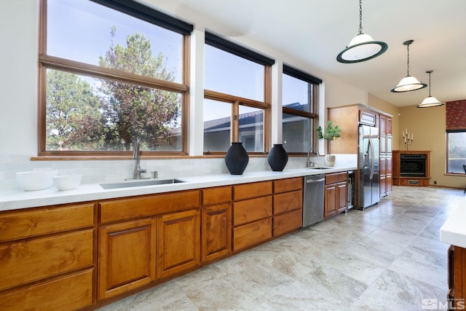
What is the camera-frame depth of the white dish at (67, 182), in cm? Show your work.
Edges: (53, 184), (81, 181)
Physical size across the line of sight ≈ 19.7 cm
Apparent size = √((81 - 53)² + (184 - 181)²) = 28 px
Focal length ≈ 220 px
Depth = focal length × physical size / apparent size = 220 × 19.7 / 28 = 154.8 cm
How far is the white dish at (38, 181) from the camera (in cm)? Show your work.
Edges: (15, 177), (56, 173)
Physical size across the line of sight ≈ 29.7 cm
Apparent size = √((56 - 15)² + (177 - 173)²) = 41 px
Depth = focal length × physical size / apparent size = 220 × 29.7 / 41 = 159.4 cm
